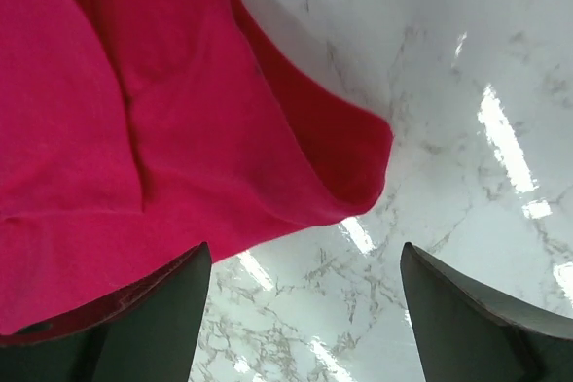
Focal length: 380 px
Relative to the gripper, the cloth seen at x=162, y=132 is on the left.
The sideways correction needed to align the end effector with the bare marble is 2.8 in right.
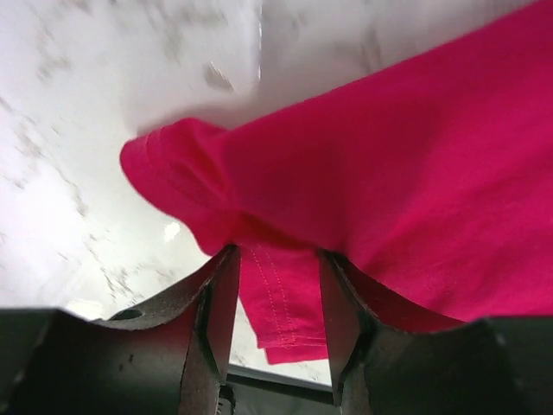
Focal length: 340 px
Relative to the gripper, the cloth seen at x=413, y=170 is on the right.
